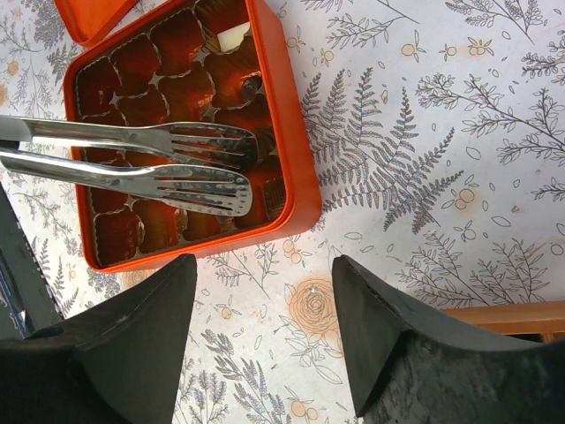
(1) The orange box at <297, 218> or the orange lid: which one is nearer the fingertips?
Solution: orange box
